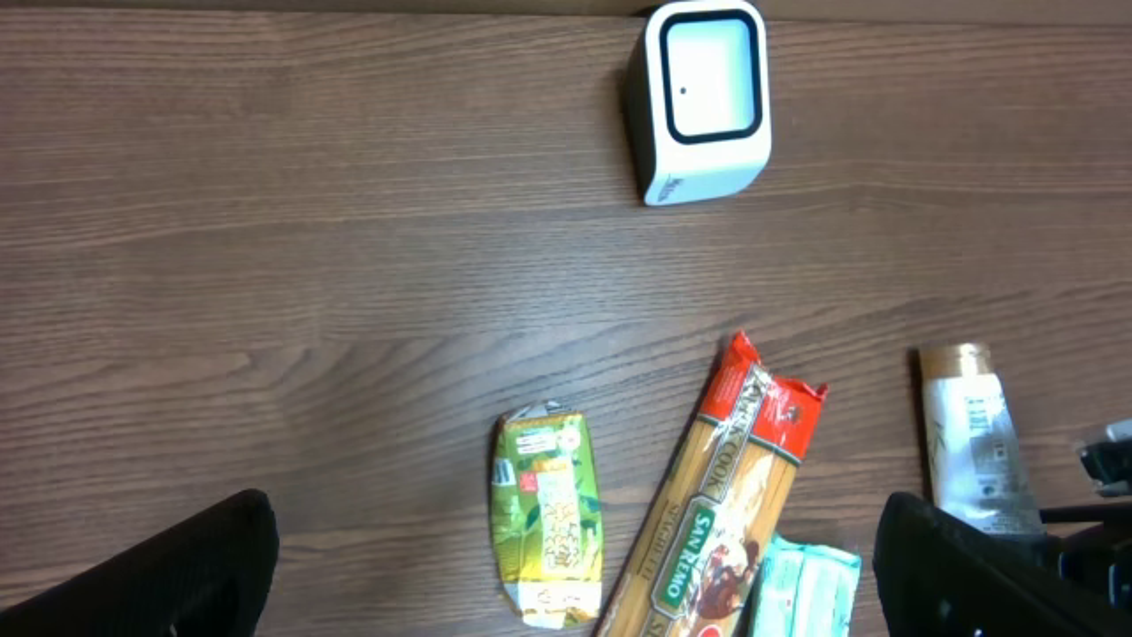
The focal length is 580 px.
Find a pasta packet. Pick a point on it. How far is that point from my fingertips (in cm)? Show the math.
Where the fingertips would meet: pixel (563, 524), depth ≈ 9.5 cm
Pasta packet: pixel (543, 480), depth ≈ 37.3 cm
Ahead = object depth − fingertip depth = 37.3 − 9.5 = 27.8 cm
Right of the fingertips ≈ -1.5 cm
Down from the fingertips ≈ 7.0 cm
Straight-line distance = √(ahead² + right² + down²) = √(27.8² + (-1.5)² + 7.0²) = 28.7 cm
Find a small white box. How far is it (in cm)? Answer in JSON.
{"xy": [697, 91], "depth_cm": 39.1}
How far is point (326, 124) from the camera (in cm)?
42.1
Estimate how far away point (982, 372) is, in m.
0.438
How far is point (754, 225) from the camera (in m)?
0.467
